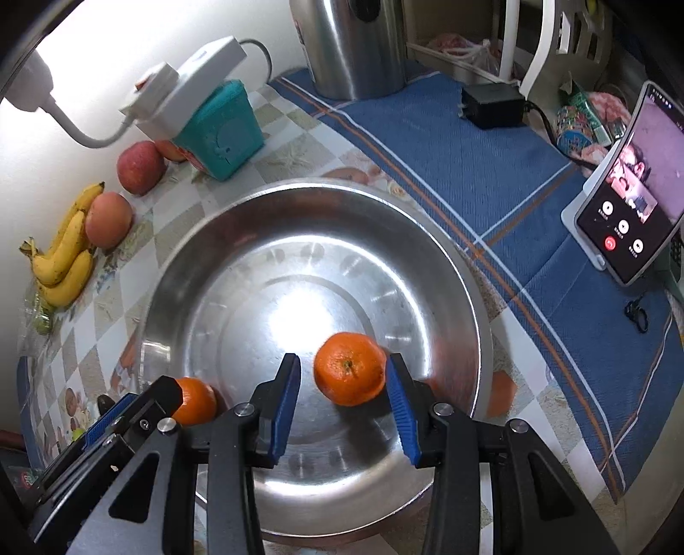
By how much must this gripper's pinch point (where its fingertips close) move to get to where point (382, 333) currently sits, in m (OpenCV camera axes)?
(0.025, -0.012, 0.031)

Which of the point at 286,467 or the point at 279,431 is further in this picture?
the point at 286,467

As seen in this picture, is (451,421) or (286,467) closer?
(451,421)

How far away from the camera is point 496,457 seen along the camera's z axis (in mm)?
61

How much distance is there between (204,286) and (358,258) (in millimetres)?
122

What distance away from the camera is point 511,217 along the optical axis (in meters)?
0.170

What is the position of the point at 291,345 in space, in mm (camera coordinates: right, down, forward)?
(-32, 34, 169)

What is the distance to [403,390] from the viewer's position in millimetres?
90

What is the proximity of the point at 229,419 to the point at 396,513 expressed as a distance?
9.8 centimetres

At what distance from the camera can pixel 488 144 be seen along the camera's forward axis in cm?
19.9

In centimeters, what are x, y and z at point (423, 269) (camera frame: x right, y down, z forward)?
(5.0, -1.5, 15.2)

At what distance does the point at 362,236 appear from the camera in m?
0.174

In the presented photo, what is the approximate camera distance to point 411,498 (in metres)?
0.098

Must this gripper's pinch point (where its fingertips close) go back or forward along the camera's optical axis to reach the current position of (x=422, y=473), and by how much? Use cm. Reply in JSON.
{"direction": "back", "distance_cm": 2.0}

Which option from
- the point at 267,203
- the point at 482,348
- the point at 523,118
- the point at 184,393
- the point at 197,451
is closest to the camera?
the point at 197,451

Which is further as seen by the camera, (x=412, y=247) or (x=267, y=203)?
(x=267, y=203)

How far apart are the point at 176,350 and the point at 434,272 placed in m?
0.193

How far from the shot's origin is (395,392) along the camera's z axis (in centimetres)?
9.9

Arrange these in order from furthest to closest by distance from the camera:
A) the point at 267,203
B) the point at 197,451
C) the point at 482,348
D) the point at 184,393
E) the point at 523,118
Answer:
the point at 523,118, the point at 267,203, the point at 184,393, the point at 482,348, the point at 197,451

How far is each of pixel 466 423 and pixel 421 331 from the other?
0.088 m

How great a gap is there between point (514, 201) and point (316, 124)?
0.211m

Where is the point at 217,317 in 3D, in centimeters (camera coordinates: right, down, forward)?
(-9.4, 1.8, 18.4)

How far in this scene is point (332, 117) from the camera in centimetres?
24.2

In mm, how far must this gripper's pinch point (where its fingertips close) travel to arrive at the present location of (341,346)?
10

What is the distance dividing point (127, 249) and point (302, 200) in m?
0.240

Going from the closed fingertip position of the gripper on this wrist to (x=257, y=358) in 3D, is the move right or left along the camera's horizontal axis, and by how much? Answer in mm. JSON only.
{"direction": "left", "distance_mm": 58}

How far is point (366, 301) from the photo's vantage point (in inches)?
6.63
